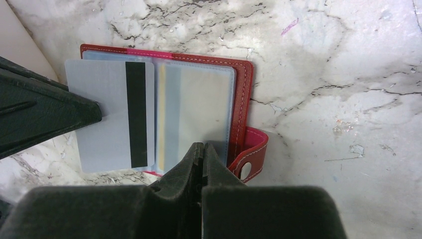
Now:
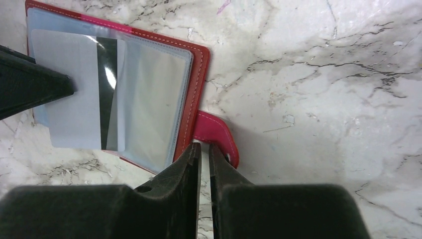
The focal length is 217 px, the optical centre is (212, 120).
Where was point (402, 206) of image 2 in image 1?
out of view
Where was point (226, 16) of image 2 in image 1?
[291, 37]
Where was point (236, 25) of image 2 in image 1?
[302, 46]
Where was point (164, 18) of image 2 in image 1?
[222, 38]
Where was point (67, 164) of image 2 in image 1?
[113, 173]
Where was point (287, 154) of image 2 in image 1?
[352, 186]
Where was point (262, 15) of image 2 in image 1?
[334, 37]
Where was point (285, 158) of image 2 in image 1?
[349, 190]
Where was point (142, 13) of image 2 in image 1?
[199, 32]
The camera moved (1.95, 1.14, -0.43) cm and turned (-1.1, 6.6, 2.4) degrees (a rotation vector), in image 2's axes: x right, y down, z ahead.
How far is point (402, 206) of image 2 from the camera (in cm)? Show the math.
Match in image 1: out of view, so can't triangulate
Estimated depth ≈ 12.2 cm
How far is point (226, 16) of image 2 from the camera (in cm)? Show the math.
Match in image 1: (291, 37)
Lens distortion: small
Corrected for the turn = (291, 37) rotated by (1.1, -6.6, -2.4) degrees = (261, 32)
Shift in x = 261 − 226 = 35 px
Pixels from centre = 261 − 212 = 49 px
Depth = (focal length × move right − pixels from centre × move ahead) / shift = (217 × 1.95 − 49 × (-0.43)) / 35 = (423.15 − (-21.07)) / 35 = 444.22 / 35 = 12.7 cm
